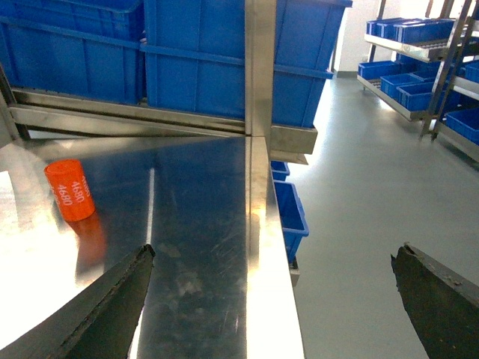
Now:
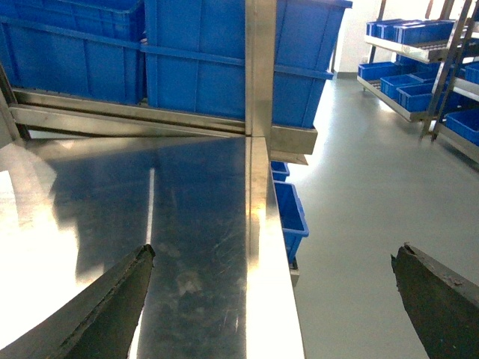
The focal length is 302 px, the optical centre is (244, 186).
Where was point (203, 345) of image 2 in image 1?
[203, 346]
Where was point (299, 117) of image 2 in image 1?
[298, 117]
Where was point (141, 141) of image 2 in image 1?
[141, 141]
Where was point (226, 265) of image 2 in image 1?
[226, 266]
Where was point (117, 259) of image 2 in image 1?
[117, 259]
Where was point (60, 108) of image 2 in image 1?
[59, 108]
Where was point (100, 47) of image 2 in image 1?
[100, 47]
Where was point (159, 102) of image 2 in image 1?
[158, 101]
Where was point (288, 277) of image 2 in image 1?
[288, 277]
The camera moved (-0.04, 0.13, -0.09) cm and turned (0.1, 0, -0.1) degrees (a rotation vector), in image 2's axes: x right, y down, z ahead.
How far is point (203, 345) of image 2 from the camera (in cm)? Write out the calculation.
Match in image 1: (203, 346)
Lens distortion: small
With the camera's turn undone = (203, 346) rotated by (-0.1, 0, 0.1) degrees = (203, 347)
Parallax in y = 347 - 345 = 2 px, too small to triangulate
Estimated depth ≈ 28.9 cm
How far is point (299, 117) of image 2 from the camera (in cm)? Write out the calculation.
Match in image 1: (298, 117)
Lens distortion: small
With the camera's turn undone = (298, 117) rotated by (-0.1, 0, 0.1) degrees = (298, 118)
Parallax in x = 298 - 299 = -1 px, too small to triangulate
Estimated depth ≈ 81.8 cm
